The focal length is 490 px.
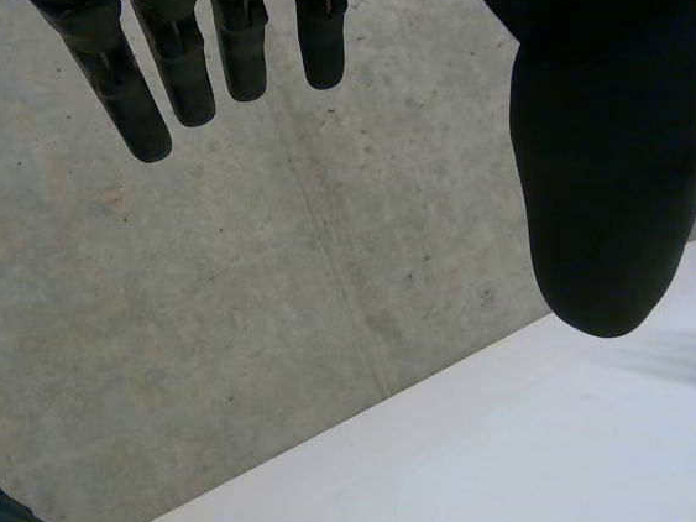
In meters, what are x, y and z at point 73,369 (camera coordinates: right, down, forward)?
(-0.344, 0.136, 0.597)

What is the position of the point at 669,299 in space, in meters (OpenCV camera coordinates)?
(0.438, 0.053, 0.670)

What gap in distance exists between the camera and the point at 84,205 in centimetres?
60.5

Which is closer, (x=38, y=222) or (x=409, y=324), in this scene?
(x=38, y=222)

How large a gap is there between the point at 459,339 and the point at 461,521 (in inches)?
15.11

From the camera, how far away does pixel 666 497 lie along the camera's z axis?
0.34 m

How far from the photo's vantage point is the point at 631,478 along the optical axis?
14.77 inches

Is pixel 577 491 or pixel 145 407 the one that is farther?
pixel 145 407

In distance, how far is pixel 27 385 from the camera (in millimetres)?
581

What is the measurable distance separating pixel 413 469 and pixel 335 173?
409mm

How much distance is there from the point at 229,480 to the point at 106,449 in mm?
163

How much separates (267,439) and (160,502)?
0.512 ft

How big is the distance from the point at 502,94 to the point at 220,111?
45.9 cm

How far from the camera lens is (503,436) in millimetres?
500

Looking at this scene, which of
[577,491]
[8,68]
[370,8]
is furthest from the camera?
[370,8]

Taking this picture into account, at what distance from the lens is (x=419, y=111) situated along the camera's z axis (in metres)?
0.75

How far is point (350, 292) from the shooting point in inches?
28.02

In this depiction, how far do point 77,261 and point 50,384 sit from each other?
0.15 meters

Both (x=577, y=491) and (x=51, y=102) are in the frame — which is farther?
(x=51, y=102)

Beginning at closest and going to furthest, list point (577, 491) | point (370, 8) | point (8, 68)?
point (577, 491) < point (8, 68) < point (370, 8)

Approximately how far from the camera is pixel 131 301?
62.0cm

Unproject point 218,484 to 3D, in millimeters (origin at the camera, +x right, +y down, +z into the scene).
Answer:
(-174, 299, 647)

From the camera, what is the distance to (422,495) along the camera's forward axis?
454 mm
